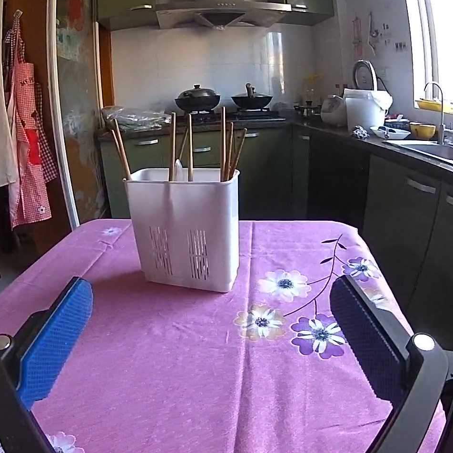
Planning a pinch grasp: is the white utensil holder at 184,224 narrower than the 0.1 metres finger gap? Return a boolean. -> false
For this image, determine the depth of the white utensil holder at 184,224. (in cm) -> 36.2
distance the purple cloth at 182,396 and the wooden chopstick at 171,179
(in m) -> 0.249
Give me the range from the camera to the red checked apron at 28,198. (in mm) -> 1196
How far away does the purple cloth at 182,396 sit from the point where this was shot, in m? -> 0.233
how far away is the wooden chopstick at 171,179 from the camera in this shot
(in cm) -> 36.2
